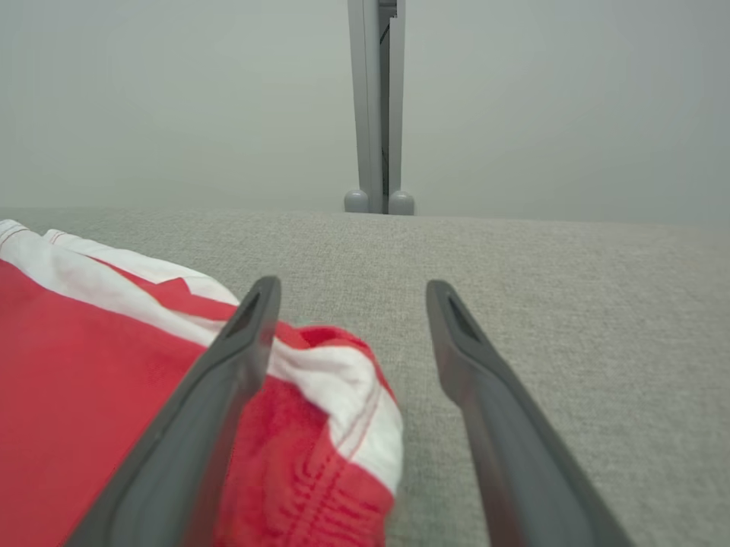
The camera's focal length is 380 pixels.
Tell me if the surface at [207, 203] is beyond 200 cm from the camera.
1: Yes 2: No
2
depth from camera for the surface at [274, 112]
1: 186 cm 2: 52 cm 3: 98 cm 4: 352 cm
2
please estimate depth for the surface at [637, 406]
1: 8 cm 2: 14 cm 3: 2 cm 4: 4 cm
2
